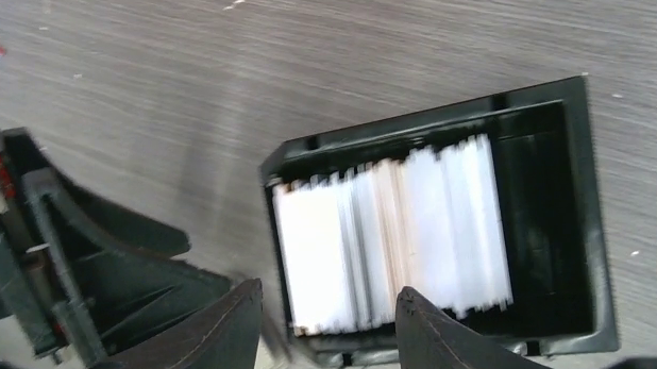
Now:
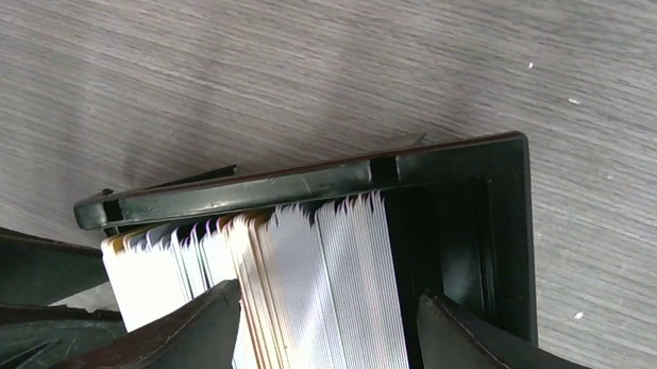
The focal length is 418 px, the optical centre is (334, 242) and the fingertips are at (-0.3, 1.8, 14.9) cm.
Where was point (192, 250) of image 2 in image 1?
[347, 187]
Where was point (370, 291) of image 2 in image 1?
[477, 208]
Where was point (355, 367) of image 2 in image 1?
[463, 269]
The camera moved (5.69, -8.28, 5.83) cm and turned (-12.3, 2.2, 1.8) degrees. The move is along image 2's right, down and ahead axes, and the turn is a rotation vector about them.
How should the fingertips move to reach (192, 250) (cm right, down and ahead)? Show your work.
Match in image 1: (347, 187)
Lens distortion: small
Without the rotation = (347, 187) rotated by (12.3, -2.2, -1.8) degrees = (328, 91)
Shift in y = 91 - 250 = -159 px
Pixels from centre = 91 - 242 = -151 px
Depth = (focal length × move down - pixels from centre × move ahead) / shift = (418 × (-8.28) - (-151) × 5.83) / (-159) = (-3461.04 - (-880.33)) / (-159) = -2580.71 / (-159) = 16.2 cm
Right of the camera = (x - centre x) × depth / focal length = (192 - 334) × 16.2 / 418 = -5.5 cm
Down from the camera = (y - centre y) × depth / focal length = (250 - 242) × 16.2 / 418 = 0.3 cm
Offset = (right, down, depth) - fingertips = (-5.5, 0.3, 16.2) - (-0.3, 1.8, 14.9) = (-5.2, -1.5, 1.3) cm
Between the fingers? no
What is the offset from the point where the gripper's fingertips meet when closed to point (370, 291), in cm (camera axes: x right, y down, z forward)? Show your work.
Match in image 1: (477, 208)
Lens distortion: small
Without the rotation = (477, 208) rotated by (12.3, -2.2, -1.8) degrees = (462, 111)
Shift in y = 111 - 291 = -180 px
Pixels from centre = 111 - 242 = -131 px
Depth = (focal length × move down - pixels from centre × move ahead) / shift = (418 × (-8.28) - (-131) × 5.83) / (-180) = (-3461.04 - (-763.73)) / (-180) = -2697.31 / (-180) = 15.0 cm
Right of the camera = (x - centre x) × depth / focal length = (370 - 334) × 15.0 / 418 = 1.3 cm
Down from the camera = (y - centre y) × depth / focal length = (291 - 242) × 15.0 / 418 = 1.8 cm
Offset = (right, down, depth) - fingertips = (1.3, 1.8, 15.0) - (-0.3, 1.8, 14.9) = (1.6, 0.0, 0.1) cm
Between the fingers? yes
